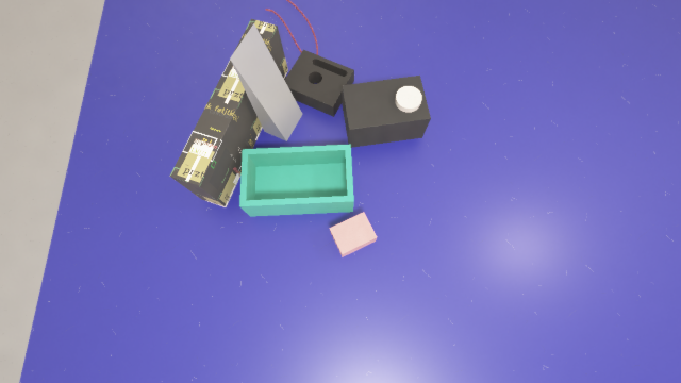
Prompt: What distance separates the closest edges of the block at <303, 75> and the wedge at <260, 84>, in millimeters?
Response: 16

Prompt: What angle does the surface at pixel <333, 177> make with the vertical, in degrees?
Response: 90

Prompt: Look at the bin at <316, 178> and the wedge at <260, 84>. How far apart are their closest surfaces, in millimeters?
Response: 34

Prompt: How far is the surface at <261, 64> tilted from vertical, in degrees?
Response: 13

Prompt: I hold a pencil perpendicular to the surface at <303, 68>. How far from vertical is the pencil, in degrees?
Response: 0

